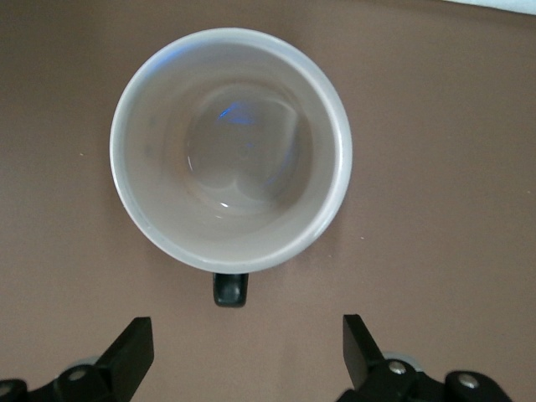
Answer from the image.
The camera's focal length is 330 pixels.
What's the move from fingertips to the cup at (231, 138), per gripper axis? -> 13 mm left / 95 mm up / 57 mm forward
